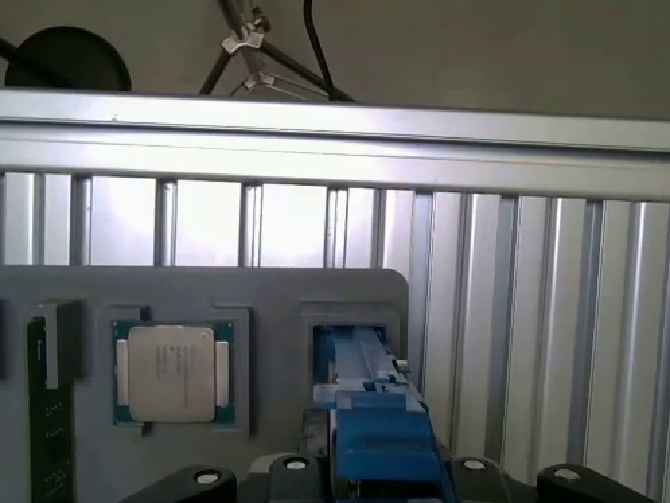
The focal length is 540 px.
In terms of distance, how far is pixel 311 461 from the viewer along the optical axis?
0.383 ft

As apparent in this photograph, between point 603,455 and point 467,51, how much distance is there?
95.6 cm

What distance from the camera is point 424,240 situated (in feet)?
0.821

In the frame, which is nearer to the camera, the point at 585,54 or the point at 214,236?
the point at 214,236

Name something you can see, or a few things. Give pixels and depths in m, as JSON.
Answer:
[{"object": "chip", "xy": [172, 370], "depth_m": 0.226}, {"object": "green memory stick", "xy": [49, 452], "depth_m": 0.222}]

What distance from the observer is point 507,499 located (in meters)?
0.101

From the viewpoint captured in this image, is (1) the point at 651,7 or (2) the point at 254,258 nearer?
(2) the point at 254,258

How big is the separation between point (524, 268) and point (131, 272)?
181mm

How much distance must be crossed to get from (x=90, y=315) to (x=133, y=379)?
0.119 ft

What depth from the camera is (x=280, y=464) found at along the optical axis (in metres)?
0.116

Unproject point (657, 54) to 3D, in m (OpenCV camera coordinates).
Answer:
(0.638, -0.390, 1.076)

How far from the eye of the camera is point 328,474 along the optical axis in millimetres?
116

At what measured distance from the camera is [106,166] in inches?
9.65

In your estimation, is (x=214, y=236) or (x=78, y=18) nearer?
(x=214, y=236)

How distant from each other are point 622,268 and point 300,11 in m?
0.954

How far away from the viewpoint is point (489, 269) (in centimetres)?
25.1

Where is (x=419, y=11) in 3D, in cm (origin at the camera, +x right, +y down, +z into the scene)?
(16.4, -47.0, 106.1)

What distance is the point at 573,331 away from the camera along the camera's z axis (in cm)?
25.2
